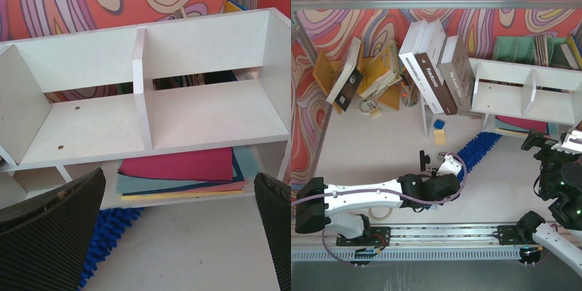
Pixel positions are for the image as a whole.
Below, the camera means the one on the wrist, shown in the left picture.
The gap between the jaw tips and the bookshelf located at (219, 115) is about 0.224 m.
